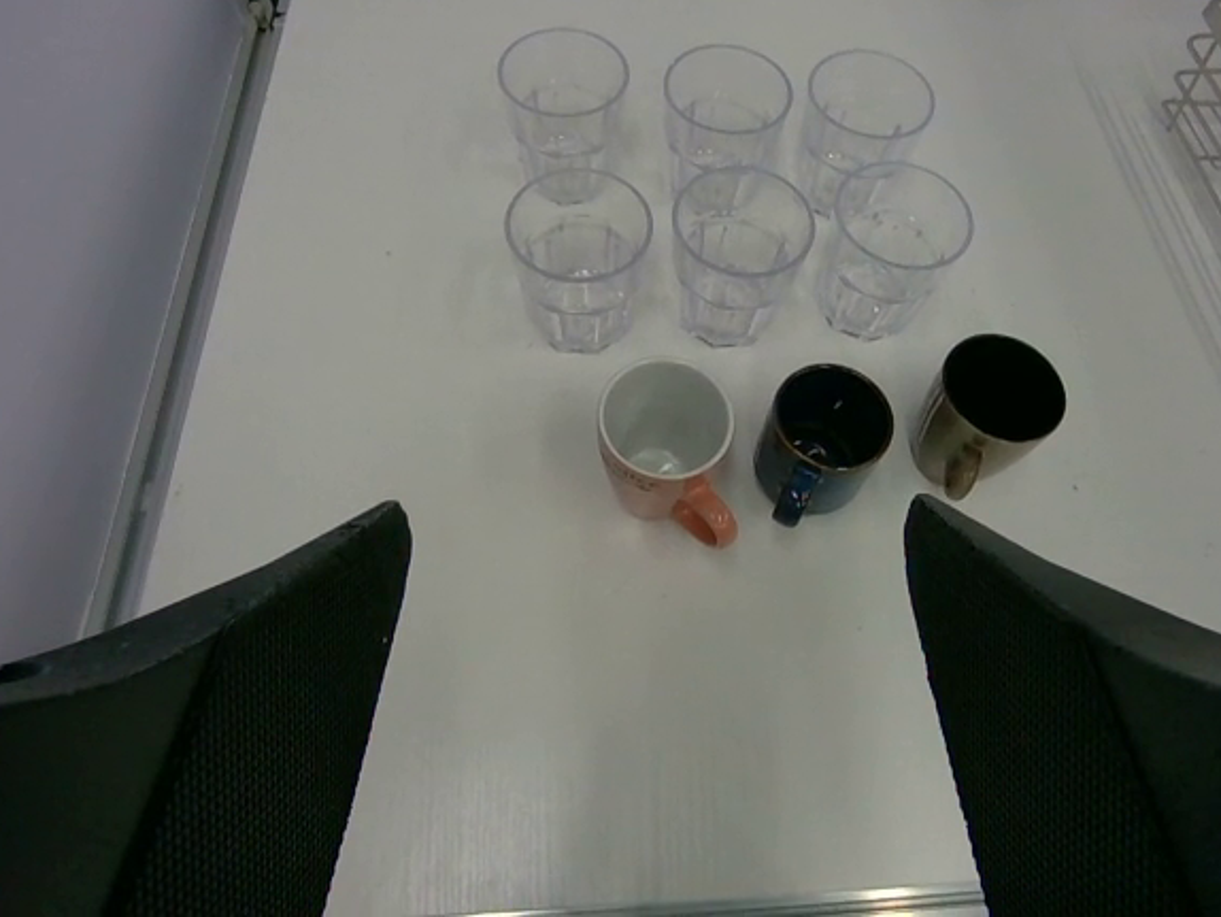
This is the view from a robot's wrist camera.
Starting above the salmon-orange mug at (x=664, y=418), does the gripper need to move right in the image to reach the brown mug at (x=996, y=401)?
=> yes
After a quarter turn clockwise, is the brown mug at (x=996, y=401) below or above the salmon-orange mug at (x=664, y=418)?
=> below
